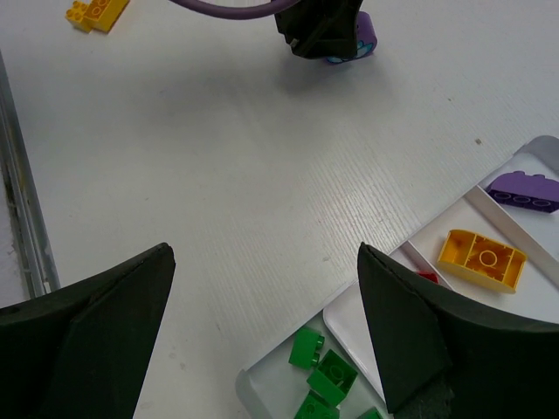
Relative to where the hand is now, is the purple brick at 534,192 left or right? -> Right
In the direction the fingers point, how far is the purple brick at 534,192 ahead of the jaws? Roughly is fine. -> 12 cm
